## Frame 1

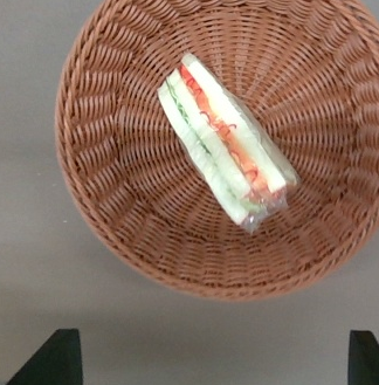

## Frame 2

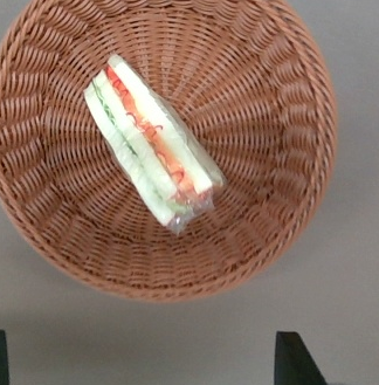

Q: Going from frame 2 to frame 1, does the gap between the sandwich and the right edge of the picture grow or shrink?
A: Shrink.
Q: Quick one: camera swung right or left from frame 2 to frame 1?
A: Left.
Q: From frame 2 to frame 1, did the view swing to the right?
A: No.
